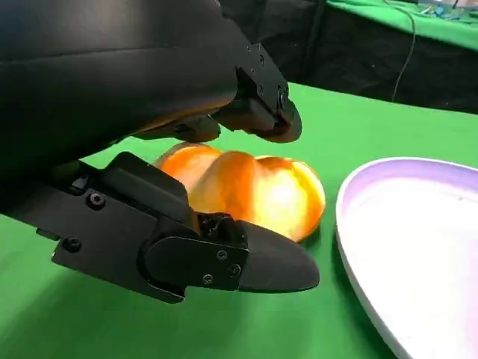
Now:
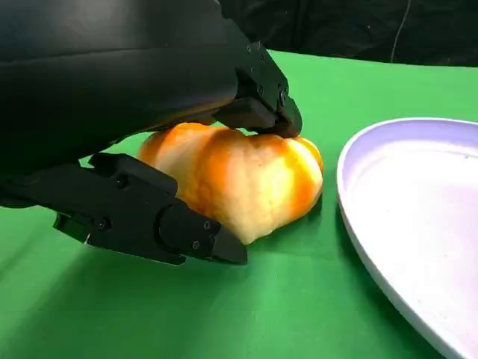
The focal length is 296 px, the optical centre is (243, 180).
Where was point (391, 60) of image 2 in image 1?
[393, 99]
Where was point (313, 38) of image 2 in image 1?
[319, 72]
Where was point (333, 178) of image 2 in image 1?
[332, 209]
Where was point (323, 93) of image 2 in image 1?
[326, 126]
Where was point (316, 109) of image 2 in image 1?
[319, 140]
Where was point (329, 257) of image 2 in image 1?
[325, 286]
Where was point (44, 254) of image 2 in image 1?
[46, 259]
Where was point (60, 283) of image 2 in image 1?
[60, 288]
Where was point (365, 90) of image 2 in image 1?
[367, 126]
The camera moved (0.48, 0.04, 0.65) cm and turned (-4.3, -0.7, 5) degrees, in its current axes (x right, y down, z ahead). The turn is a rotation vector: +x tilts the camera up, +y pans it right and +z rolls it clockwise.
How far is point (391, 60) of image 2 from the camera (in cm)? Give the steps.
Same point in image 1: (393, 99)
Lens distortion: small
Corrected for the turn = (393, 99) rotated by (4.3, 0.7, -5) degrees = (393, 61)
Disparity in x = 393 − 391 = 2 px, too small to triangulate
Estimated depth ≈ 73.8 cm
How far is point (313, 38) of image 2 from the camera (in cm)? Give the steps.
Same point in image 1: (319, 72)
Lens distortion: small
Corrected for the turn = (319, 72) rotated by (4.3, 0.7, -5) degrees = (314, 39)
Disparity in x = 314 − 313 = 1 px, too small to triangulate
Estimated depth ≈ 75.1 cm
